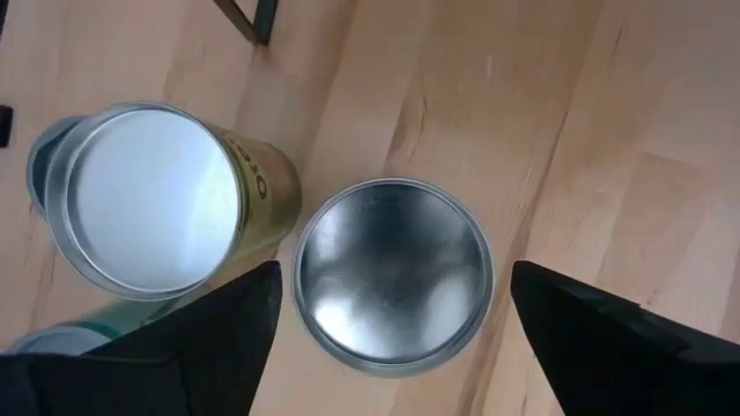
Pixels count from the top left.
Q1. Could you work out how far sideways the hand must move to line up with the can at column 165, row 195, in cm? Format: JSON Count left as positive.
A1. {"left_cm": 8.1}

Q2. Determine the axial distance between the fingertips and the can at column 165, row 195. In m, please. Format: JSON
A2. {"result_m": 0.027}

